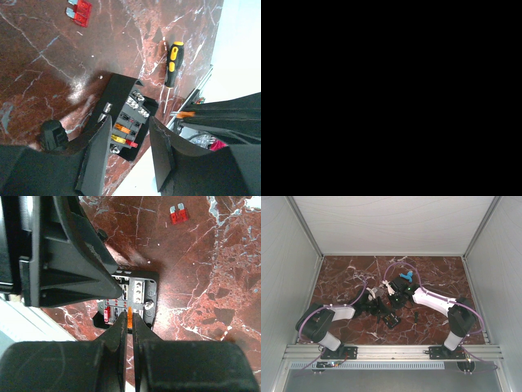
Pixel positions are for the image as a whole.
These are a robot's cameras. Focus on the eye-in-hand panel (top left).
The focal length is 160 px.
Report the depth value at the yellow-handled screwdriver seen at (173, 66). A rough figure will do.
about 275 millimeters
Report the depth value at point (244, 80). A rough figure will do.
about 649 millimeters
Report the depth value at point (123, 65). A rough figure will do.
about 188 millimeters
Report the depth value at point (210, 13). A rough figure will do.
about 420 millimeters
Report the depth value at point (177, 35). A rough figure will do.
about 288 millimeters
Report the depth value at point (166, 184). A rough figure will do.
about 75 millimeters
